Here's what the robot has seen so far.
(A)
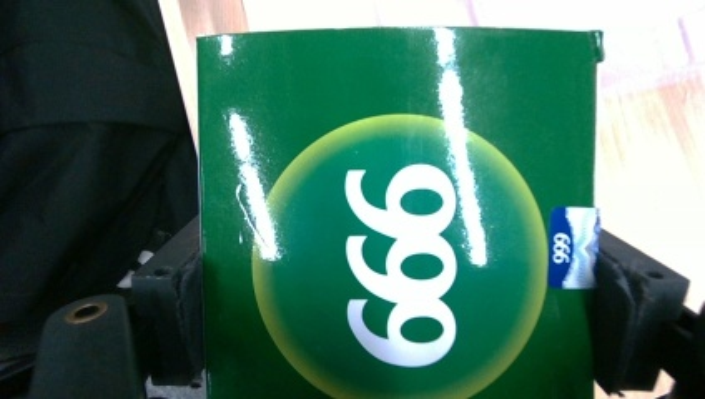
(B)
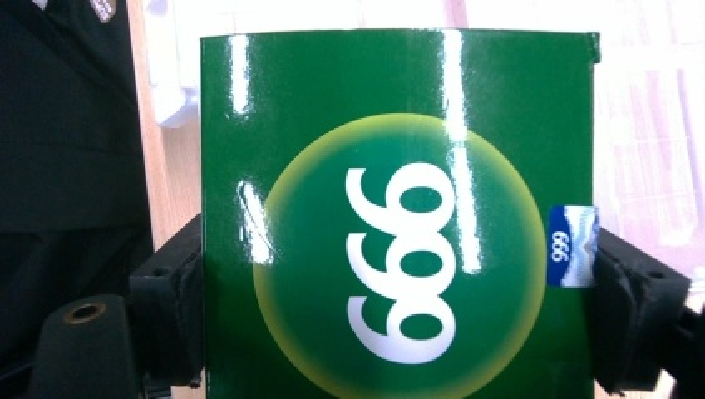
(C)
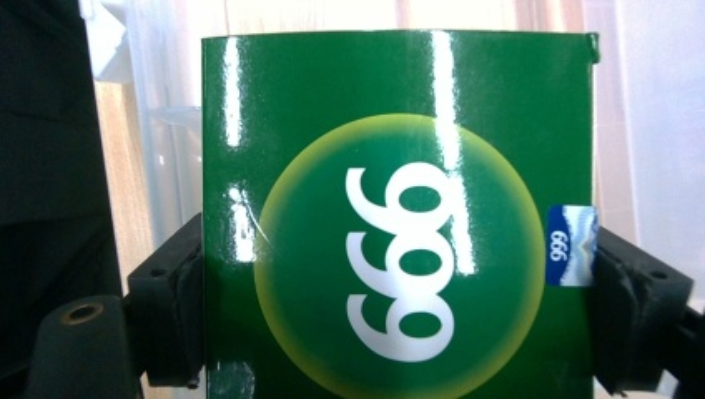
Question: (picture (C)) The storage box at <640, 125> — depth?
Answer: About 214 millimeters from the camera.

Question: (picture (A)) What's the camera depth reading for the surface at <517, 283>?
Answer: 69 millimeters.

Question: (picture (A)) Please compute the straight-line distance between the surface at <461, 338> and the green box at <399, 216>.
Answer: That's roughly 26 millimeters.

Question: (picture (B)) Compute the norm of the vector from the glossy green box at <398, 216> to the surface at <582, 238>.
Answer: Around 36 millimeters.

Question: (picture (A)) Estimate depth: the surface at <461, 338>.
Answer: It's about 69 millimeters away.

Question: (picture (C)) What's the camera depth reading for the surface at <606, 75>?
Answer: It's 212 millimeters away.

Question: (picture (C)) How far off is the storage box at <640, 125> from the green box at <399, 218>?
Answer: roughly 225 millimeters

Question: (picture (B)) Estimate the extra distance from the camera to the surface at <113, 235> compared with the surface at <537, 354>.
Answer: The surface at <113, 235> is 206 millimeters farther back.

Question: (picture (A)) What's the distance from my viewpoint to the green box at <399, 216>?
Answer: The depth is 68 millimeters.

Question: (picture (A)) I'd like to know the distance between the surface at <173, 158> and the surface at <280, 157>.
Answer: That's roughly 313 millimeters.

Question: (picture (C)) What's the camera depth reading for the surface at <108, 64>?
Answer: Depth: 122 millimeters.

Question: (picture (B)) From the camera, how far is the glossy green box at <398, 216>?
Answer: 68 millimeters, roughly.

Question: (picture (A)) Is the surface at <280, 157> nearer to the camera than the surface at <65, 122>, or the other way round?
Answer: The surface at <280, 157> is closer to the camera.

